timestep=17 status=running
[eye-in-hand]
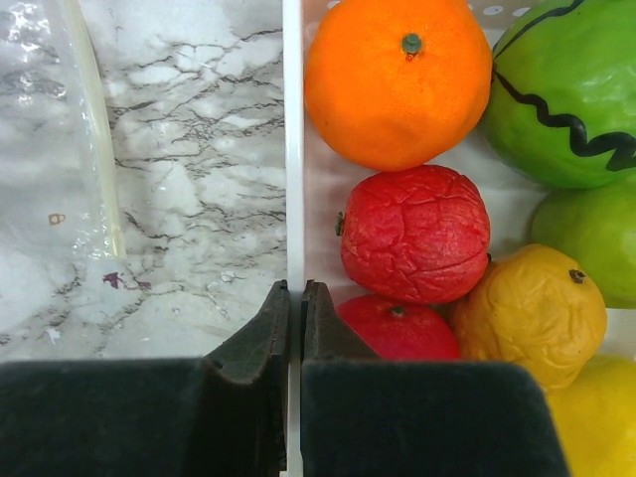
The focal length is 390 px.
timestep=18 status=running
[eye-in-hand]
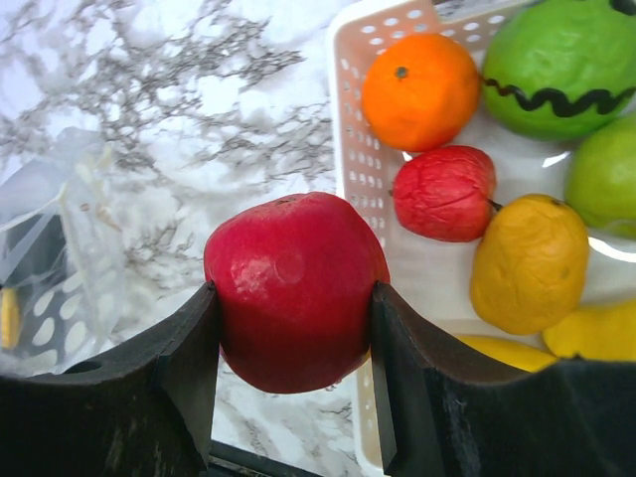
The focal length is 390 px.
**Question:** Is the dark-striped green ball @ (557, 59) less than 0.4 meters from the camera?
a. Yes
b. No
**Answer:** a

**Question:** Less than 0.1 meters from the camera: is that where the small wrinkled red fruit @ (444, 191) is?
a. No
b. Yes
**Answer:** a

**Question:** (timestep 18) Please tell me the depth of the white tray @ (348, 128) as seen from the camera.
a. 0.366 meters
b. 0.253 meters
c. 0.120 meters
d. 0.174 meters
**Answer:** b

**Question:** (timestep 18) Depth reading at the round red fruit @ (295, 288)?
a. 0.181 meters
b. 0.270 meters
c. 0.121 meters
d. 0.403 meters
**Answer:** c

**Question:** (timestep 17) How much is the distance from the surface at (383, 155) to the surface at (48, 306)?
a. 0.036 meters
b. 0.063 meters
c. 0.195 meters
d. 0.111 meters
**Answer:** c

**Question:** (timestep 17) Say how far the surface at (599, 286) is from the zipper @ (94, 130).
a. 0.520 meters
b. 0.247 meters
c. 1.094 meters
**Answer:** b

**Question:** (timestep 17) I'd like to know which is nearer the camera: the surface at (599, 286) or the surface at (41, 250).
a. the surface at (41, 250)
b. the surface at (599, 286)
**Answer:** b

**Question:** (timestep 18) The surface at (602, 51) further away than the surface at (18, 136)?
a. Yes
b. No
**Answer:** b

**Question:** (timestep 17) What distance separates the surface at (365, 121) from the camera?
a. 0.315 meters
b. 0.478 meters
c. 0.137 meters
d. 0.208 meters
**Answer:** c

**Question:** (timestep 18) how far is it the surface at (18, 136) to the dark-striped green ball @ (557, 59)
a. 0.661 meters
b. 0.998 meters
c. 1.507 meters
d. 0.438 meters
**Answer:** a

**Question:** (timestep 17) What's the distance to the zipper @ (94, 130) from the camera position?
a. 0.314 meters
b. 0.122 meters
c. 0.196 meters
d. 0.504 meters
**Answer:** c

